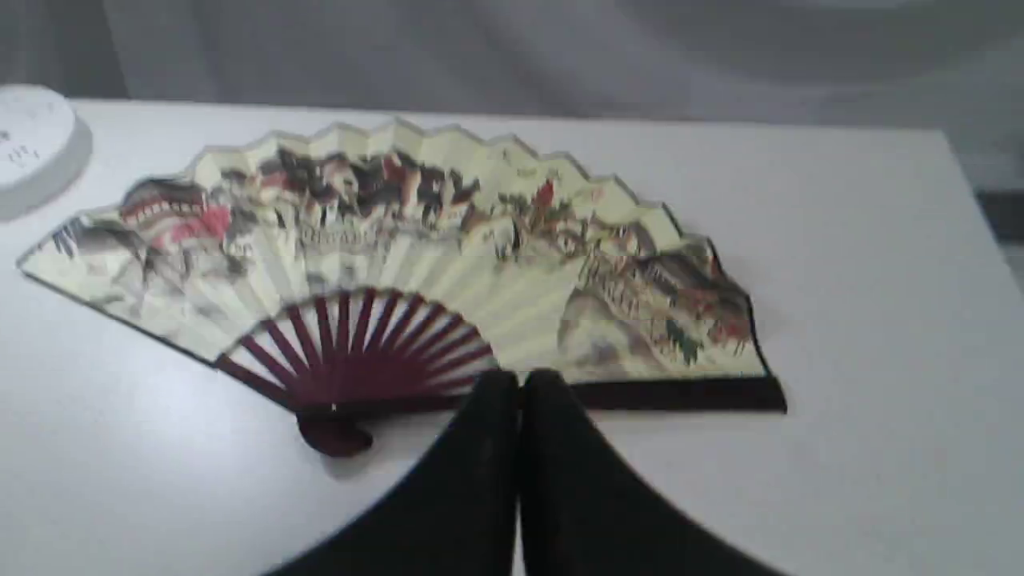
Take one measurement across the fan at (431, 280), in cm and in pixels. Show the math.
Physical size ≈ 46.9 cm
Opposite edges: (105, 313), (713, 252)
Size in the image = sqrt((713 - 105)^2 + (313 - 252)^2) = 611 px
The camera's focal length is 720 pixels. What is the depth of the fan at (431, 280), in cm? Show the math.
Distance from the camera = focal length * physical size / size in the image = 720 * 46.9 / 611 = 55.3 cm
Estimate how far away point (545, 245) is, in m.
0.585
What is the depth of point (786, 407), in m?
0.501
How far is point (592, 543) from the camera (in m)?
0.065
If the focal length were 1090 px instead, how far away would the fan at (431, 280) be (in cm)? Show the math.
Distance from the camera = focal length * physical size / size in the image = 1090 * 46.9 / 611 = 83.7 cm
